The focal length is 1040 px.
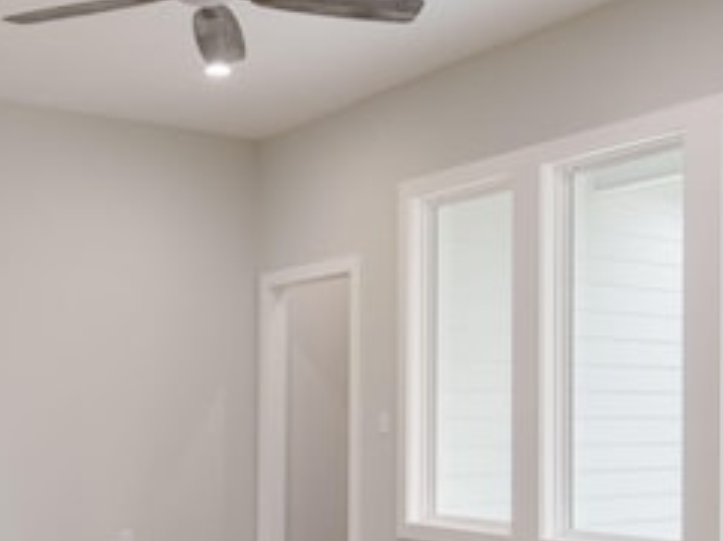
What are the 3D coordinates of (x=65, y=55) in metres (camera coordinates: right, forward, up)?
(-1.56, 5.51, 1.11)

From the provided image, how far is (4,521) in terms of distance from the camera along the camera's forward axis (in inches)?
233

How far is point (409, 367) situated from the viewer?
590 centimetres

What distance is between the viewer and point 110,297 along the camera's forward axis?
6.53 meters

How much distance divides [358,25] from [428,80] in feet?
2.87

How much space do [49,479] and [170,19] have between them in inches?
112

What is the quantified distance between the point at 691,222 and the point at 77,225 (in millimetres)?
3690

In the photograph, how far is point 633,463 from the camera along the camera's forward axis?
4.85 metres

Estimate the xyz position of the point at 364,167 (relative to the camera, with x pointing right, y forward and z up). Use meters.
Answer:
(0.00, 6.34, 0.59)

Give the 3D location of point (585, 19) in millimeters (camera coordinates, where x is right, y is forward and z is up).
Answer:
(1009, 5081, 1128)

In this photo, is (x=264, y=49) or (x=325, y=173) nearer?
(x=264, y=49)

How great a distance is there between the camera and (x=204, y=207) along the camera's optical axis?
23.1 ft

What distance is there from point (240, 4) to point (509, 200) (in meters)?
1.69

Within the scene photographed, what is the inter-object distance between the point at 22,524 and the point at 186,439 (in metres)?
1.21

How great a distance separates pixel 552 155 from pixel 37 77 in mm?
2840

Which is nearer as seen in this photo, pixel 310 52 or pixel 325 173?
pixel 310 52

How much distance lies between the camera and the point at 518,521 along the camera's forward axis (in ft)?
16.7

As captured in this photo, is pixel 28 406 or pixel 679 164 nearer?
pixel 679 164

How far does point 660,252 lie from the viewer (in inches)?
190

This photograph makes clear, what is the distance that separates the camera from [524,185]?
5.28 meters

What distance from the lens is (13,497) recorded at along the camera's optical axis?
597cm
